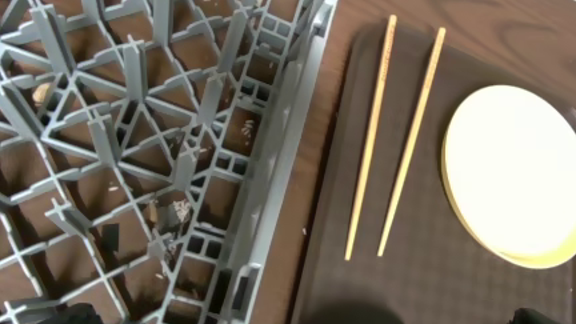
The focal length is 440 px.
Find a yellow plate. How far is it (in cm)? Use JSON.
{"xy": [519, 180], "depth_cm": 44.1}
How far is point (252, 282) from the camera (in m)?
0.24
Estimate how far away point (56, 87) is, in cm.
31.0
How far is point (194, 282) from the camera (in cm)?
31.6
